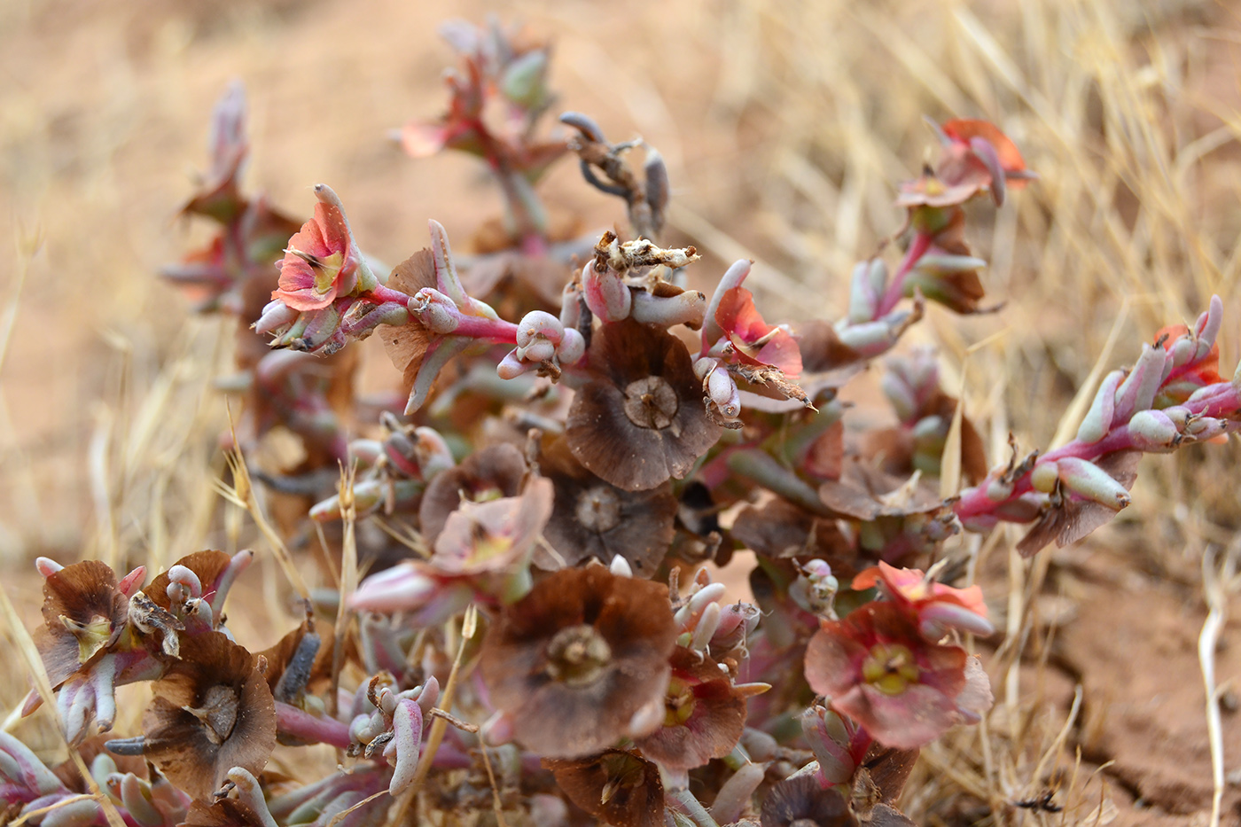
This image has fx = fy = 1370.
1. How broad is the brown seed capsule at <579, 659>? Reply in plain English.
The width across the brown seed capsule at <579, 659> works out to 0.8 inches.
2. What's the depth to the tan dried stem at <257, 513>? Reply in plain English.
The distance between the lens and the tan dried stem at <257, 513> is 6.8 inches.
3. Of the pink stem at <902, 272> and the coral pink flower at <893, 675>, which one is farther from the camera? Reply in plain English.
Of the coral pink flower at <893, 675> and the pink stem at <902, 272>, the one sitting further away is the pink stem.
